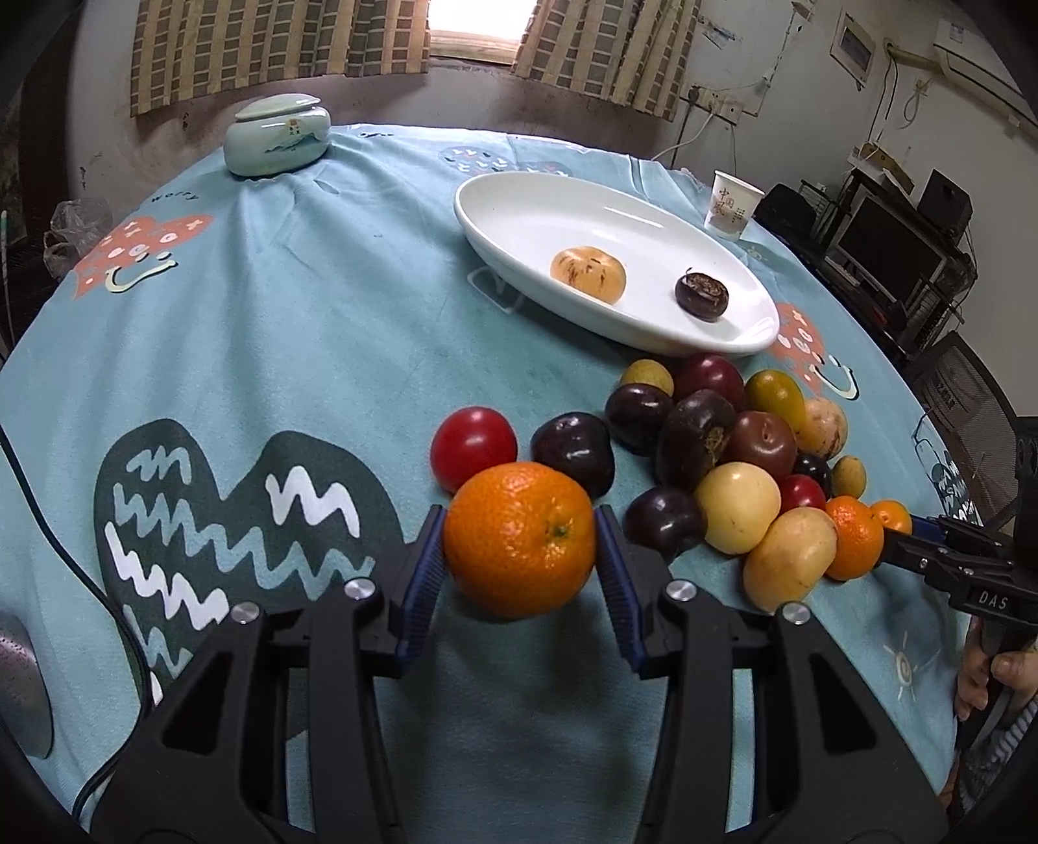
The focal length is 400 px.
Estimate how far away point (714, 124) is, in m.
0.93
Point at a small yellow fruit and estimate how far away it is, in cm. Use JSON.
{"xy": [643, 371], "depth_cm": 18.4}
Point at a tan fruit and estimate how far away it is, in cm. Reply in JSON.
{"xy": [795, 552], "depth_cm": 11.3}
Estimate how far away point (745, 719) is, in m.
0.10
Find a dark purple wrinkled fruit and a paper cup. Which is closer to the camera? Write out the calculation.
Dark purple wrinkled fruit: at (636, 408), depth ≈ 16.1 cm
Paper cup: at (733, 200), depth ≈ 40.0 cm
Compare the depths: 16.1 < 40.0
Answer: dark purple wrinkled fruit
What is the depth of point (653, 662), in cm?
6.2
